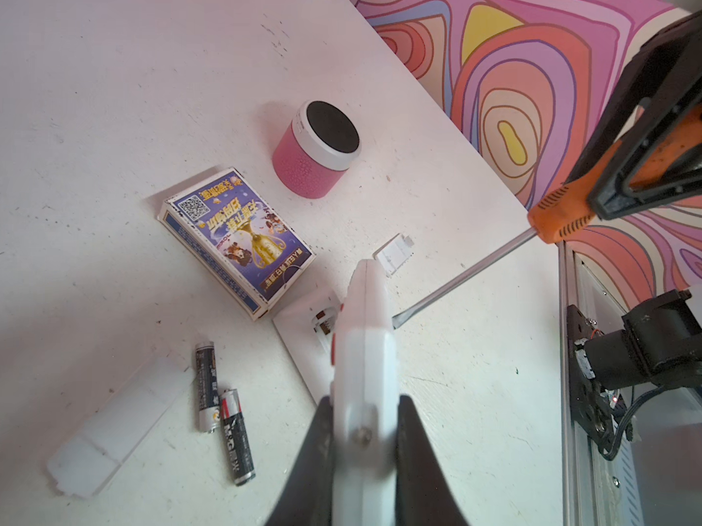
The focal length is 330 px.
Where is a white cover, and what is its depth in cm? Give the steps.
Position in the image: (122, 426)
Opposite edges: (102, 407), (139, 444)
Apparent size = sqrt((139 - 102)**2 + (444 - 407)**2) = 52 px
True size ~ 2.3 cm
Distance = focal length * true size / apparent size = 330 * 2.3 / 52 = 14.6 cm
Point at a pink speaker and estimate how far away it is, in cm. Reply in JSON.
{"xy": [317, 155], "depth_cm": 26.5}
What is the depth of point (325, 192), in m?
0.305
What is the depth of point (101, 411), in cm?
15.2
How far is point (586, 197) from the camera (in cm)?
16.2
